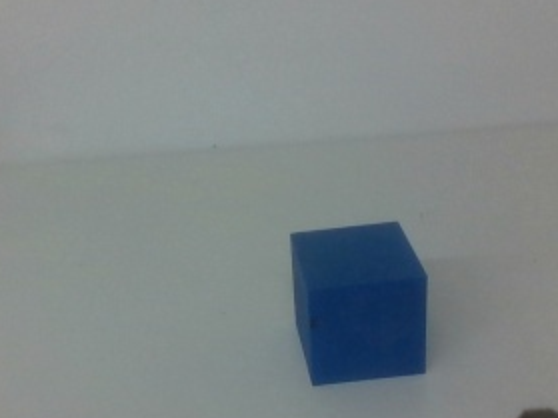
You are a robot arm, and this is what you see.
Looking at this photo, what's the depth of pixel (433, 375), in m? I'd say 0.401 m.
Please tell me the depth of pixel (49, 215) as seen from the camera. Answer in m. Roughly 0.581 m.
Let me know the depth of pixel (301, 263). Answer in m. Somewhere near 0.391 m.
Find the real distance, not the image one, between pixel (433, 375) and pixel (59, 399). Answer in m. I get 0.169 m.
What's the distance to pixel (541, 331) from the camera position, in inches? I'd estimate 16.7 in.
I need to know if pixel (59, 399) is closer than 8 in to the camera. no
